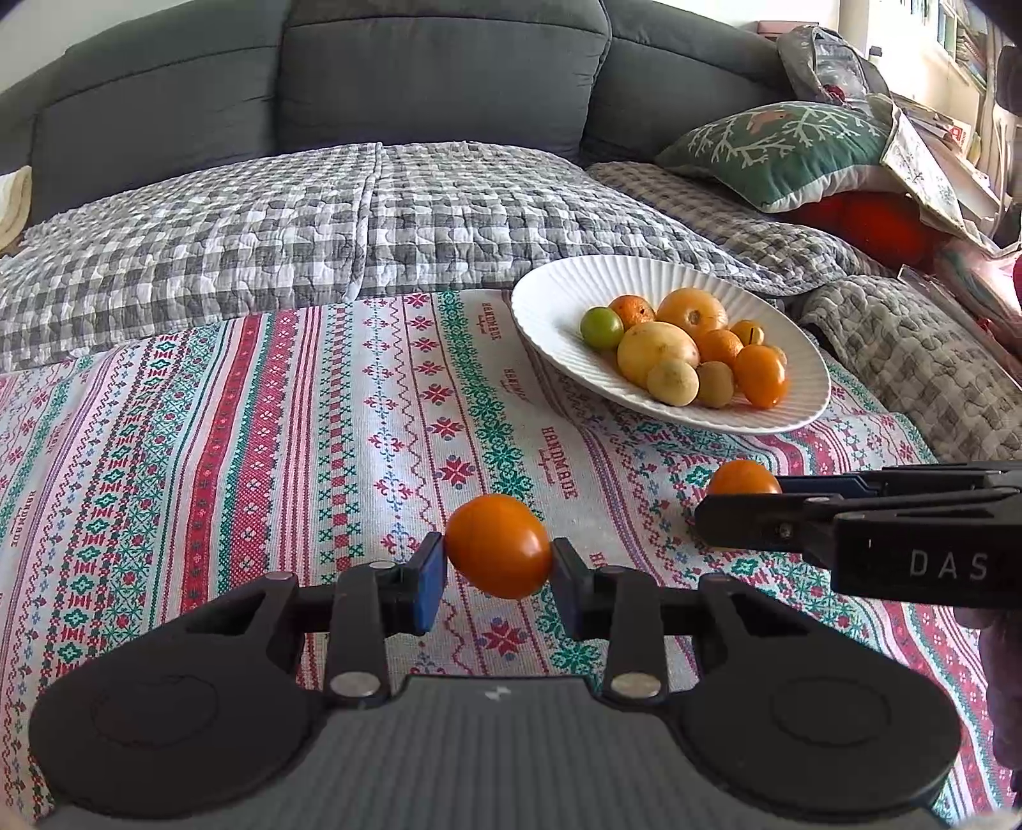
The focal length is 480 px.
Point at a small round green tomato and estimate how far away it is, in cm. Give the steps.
Position in the image: (601, 327)
Endpoints: (583, 317), (620, 339)
Size in pixels = sqrt((620 - 583)**2 + (339 - 317)**2) = 43 px
Real size ~ 2.6 cm
Depth = focal length * real size / size in pixels = 480 * 2.6 / 43 = 29.0 cm
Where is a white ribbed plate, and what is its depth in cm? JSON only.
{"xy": [551, 298], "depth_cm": 30.8}
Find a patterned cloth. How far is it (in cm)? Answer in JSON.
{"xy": [168, 468], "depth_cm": 20.4}
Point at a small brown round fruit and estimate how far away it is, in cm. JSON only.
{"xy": [672, 382], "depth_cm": 23.5}
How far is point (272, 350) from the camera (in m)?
0.292
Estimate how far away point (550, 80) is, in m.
0.663
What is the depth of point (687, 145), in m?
0.600
